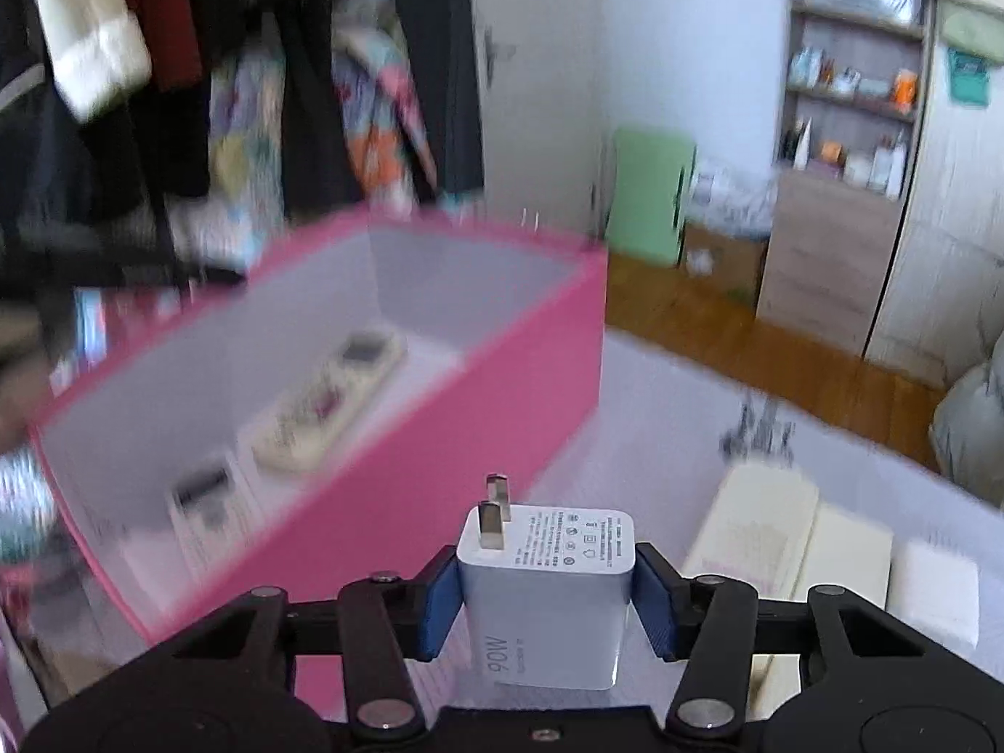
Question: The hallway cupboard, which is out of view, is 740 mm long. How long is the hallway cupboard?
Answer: The hallway cupboard is 740 mm long.

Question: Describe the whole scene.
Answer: A black gripper with blue pads holds a white power adapter above a pale tabletop. Beside it is a tilted pink box with remote-like devices inside, and some white and cream items lie on the table to the right. Behind are hanging clothes, a door, a wooden floor and a shelf unit with bottles and small items.

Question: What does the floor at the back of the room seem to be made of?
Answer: Wood or wood-look boards

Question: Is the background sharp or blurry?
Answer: Rather blurry

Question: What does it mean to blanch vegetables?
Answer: Boil briefly, then cool in ice water

Question: Does the item at (545, 585) measure less than 9 cm from side to side? Return a boolean.
Answer: true

